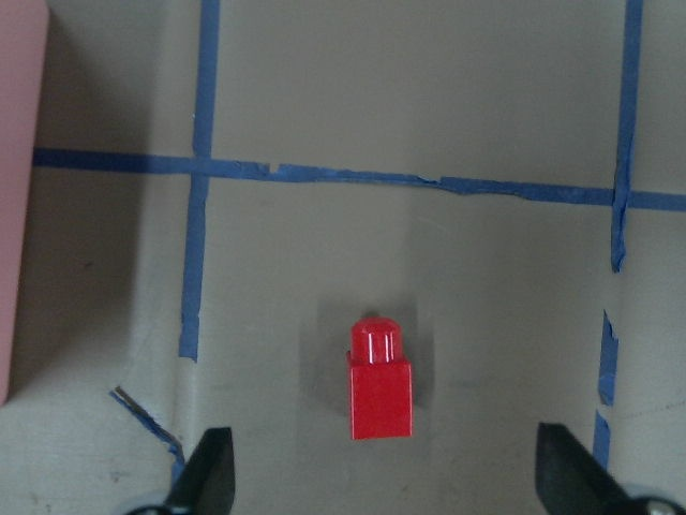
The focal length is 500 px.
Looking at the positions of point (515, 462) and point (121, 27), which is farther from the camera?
point (515, 462)

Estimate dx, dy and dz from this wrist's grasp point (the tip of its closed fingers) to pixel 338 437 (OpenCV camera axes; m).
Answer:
(-0.016, 0.043, 0.119)

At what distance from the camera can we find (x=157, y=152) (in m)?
0.265

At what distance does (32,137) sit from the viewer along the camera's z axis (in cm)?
25.5

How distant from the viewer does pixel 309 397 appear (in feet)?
0.909

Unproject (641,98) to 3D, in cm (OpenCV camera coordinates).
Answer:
(16.8, -9.0, 28.2)

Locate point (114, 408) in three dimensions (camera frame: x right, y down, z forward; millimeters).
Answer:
(-125, 82, 270)

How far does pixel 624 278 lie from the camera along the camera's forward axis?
285mm

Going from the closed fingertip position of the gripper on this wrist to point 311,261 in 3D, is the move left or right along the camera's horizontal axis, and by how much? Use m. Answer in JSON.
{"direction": "left", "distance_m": 0.030}

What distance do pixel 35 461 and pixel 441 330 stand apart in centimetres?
23.2

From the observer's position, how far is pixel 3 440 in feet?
0.875

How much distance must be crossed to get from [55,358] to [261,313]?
112 mm

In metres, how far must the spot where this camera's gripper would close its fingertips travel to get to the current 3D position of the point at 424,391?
0.127

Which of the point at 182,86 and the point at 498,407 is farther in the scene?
the point at 498,407

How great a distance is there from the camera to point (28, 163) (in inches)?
9.96

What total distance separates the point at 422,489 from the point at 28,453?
8.57 inches

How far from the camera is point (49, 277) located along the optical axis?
0.867 ft

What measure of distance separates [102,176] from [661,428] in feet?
1.138

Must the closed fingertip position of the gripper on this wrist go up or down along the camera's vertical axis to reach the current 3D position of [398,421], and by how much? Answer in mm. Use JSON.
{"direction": "down", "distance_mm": 24}

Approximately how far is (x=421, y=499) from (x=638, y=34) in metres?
0.291

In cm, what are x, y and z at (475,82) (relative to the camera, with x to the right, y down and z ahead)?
(7.2, -9.7, 27.5)

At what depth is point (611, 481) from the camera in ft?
0.370

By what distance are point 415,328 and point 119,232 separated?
16.9 centimetres

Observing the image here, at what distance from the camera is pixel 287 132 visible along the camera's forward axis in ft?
0.882
